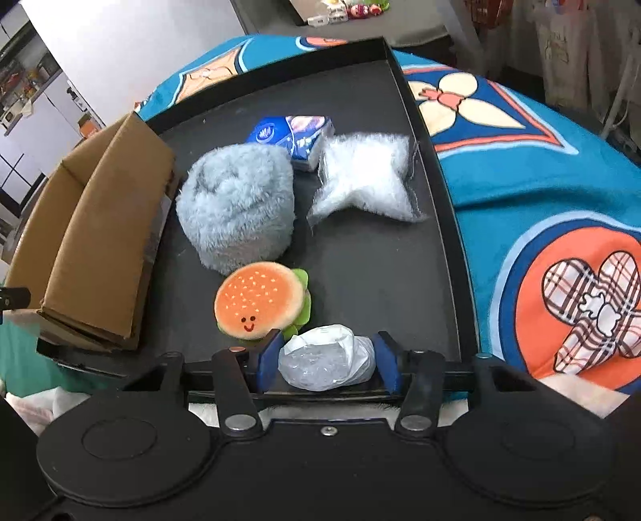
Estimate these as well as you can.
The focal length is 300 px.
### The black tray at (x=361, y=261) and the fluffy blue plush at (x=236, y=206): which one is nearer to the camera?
the fluffy blue plush

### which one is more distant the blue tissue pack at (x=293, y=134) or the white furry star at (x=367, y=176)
the blue tissue pack

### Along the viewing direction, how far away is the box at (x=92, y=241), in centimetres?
15.5 cm

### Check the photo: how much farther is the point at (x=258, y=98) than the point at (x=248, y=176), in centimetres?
14.2 cm

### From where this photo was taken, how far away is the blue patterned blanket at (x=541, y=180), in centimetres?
16.4 cm

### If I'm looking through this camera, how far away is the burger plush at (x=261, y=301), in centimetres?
15.2 cm

